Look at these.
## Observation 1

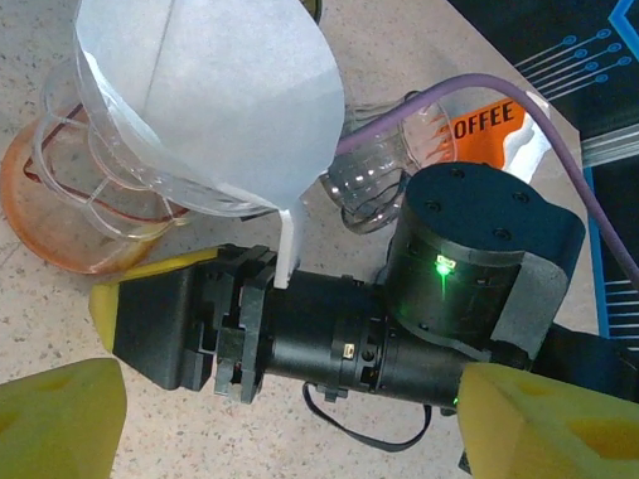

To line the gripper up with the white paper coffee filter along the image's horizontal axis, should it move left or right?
Left

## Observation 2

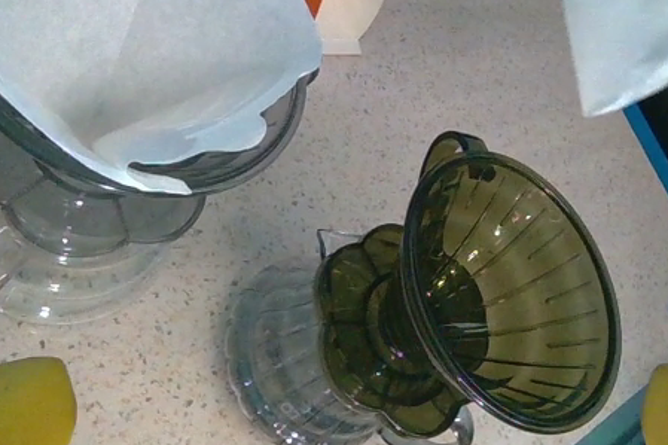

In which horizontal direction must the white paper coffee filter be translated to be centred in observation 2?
Right

